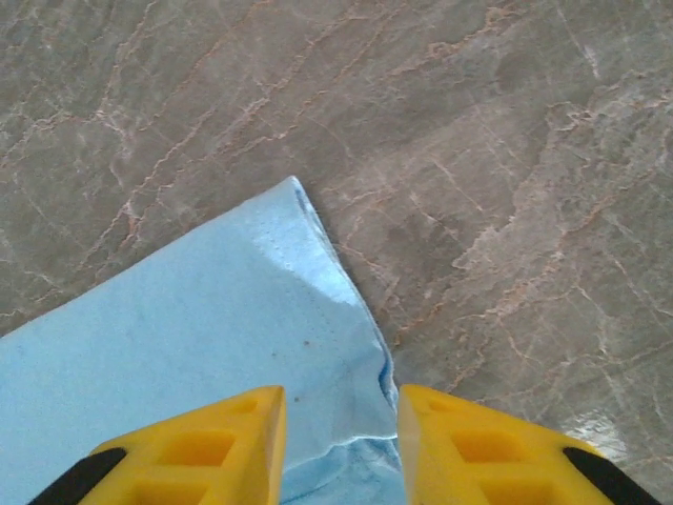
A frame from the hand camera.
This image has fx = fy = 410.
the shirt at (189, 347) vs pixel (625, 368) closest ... Pixel (625, 368).
